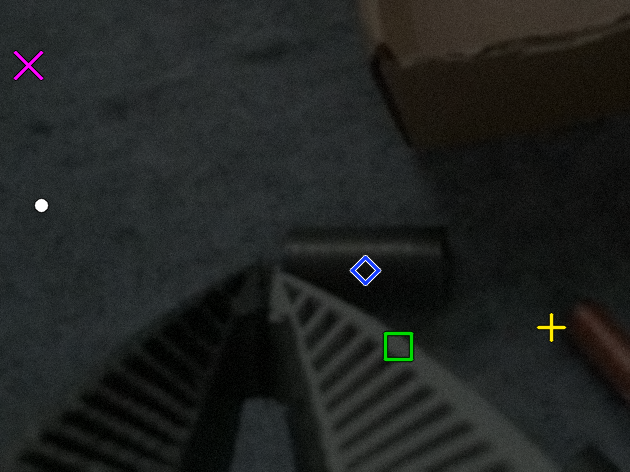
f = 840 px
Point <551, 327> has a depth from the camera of 177 mm.
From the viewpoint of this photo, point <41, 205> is 216 mm away.
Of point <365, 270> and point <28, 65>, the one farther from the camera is point <28, 65>.
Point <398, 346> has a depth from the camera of 110 mm.
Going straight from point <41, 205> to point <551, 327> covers 128 mm.
